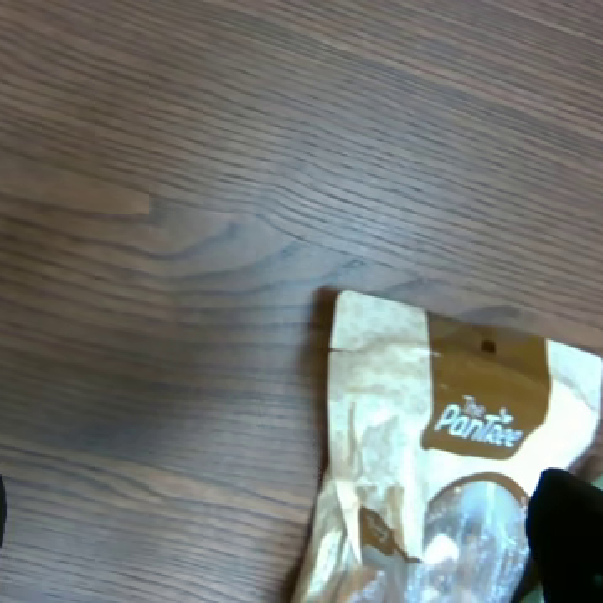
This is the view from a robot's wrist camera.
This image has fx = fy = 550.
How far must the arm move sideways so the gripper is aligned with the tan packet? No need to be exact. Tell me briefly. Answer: 9 centimeters to the right or so.
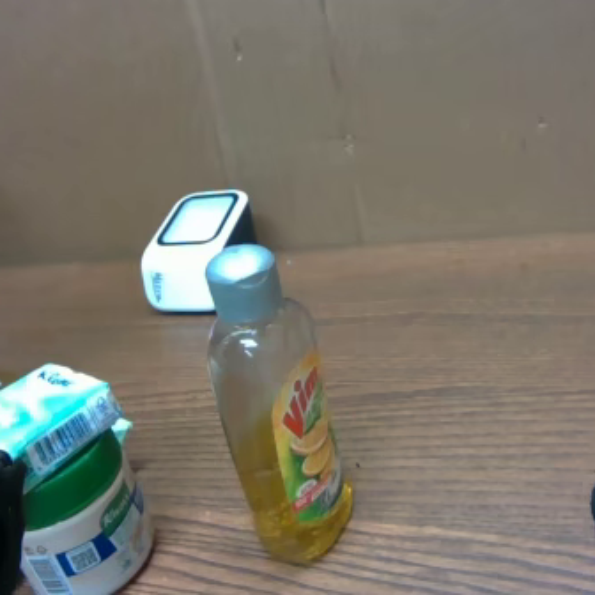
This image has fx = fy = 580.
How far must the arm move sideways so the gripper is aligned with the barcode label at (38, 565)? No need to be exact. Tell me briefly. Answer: 14 centimeters to the left or so.
